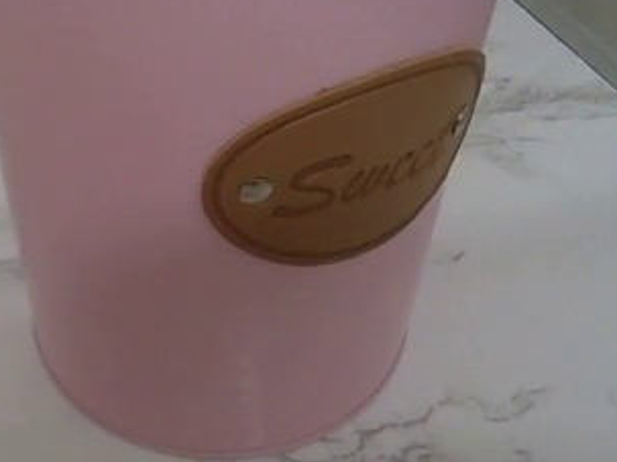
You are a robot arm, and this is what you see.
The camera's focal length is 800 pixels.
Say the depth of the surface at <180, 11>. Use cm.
11.2 cm
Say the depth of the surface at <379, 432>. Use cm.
20.2 cm
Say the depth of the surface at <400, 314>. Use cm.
19.2 cm
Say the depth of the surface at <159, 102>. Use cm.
12.3 cm
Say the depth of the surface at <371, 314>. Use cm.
17.5 cm
